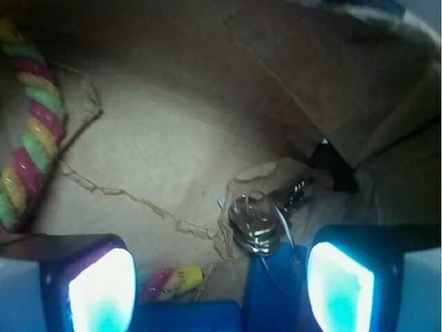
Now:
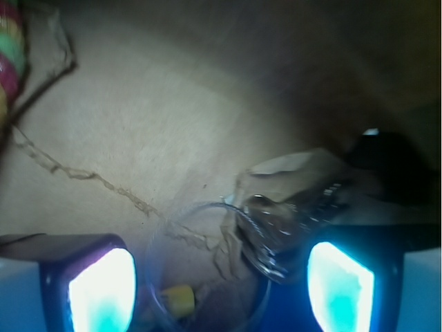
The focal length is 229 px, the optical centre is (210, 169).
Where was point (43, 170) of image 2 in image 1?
[85, 191]
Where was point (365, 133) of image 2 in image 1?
[322, 141]
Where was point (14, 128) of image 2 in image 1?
[61, 162]
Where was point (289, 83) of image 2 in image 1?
[260, 110]
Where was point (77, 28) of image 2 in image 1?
[98, 83]
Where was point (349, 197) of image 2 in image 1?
[312, 192]
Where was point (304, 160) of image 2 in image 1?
[275, 167]
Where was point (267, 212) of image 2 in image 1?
[251, 207]
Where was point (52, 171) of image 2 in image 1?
[91, 191]
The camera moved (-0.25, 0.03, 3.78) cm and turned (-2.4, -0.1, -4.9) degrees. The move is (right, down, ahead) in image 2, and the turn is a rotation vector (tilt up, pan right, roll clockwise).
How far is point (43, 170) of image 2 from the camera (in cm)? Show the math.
Same point in image 1: (85, 191)
Lens distortion: too large to triangulate
Depth by eye ≈ 9.1 cm
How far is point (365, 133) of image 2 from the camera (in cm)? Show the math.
Same point in image 1: (322, 141)
Lens distortion: too large to triangulate
Depth by eye ≈ 11.0 cm
